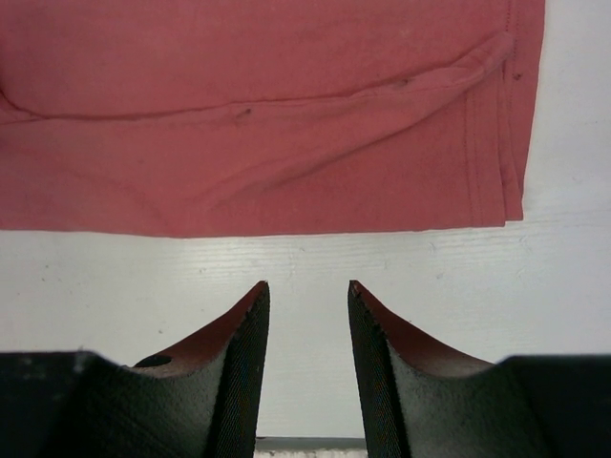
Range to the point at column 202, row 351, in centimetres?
8.1 centimetres
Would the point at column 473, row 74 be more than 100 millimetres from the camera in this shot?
yes
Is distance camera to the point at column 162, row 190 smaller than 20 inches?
yes
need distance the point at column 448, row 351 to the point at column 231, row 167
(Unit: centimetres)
23.2 centimetres
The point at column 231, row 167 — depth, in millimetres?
281 millimetres
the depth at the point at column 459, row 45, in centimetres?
23.5 centimetres
